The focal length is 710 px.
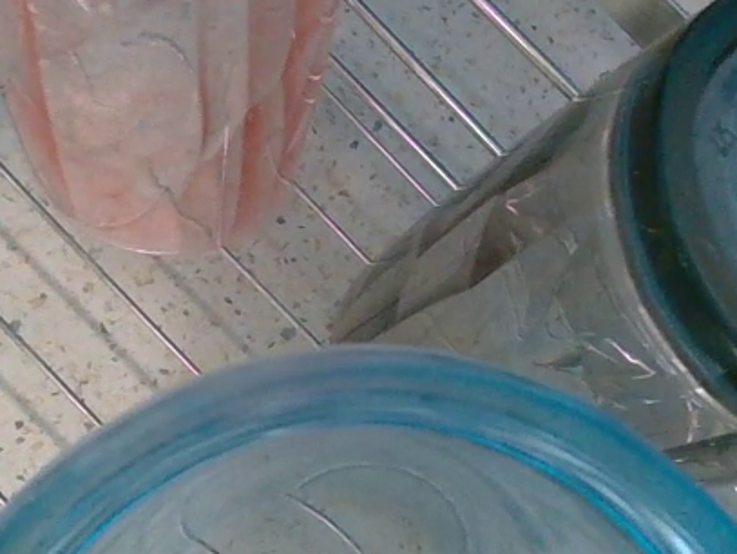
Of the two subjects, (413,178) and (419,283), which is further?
(413,178)

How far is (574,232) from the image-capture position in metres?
0.091

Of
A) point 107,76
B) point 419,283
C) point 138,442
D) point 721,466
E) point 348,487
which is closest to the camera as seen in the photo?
point 138,442

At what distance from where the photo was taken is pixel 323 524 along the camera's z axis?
22.1 centimetres

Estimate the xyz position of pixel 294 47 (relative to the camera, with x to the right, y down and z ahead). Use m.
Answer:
(-0.014, -0.042, 0.131)

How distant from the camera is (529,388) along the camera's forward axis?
67 mm

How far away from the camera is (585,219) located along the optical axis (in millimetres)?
89

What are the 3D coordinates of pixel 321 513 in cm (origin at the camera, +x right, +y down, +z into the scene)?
(-1.5, 7.5, 22.2)

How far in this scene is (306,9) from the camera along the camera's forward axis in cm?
12.4

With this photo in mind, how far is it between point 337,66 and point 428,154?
47 mm

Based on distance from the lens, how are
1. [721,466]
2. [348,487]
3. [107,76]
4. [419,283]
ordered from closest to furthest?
[721,466] → [107,76] → [419,283] → [348,487]

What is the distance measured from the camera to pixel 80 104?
0.127m

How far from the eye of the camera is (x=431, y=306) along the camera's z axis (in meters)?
0.137

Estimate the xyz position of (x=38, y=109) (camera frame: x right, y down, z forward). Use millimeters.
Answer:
(-64, -32, 134)

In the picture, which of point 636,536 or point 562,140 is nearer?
point 636,536

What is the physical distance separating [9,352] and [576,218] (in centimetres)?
18.1

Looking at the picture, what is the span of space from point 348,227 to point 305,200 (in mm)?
18

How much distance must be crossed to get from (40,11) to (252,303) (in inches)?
5.38

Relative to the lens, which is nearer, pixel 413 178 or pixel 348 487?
pixel 348 487

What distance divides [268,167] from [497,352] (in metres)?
0.085

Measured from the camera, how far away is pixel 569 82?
0.953ft

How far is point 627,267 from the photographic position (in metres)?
0.084

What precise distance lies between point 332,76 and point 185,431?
8.64 inches
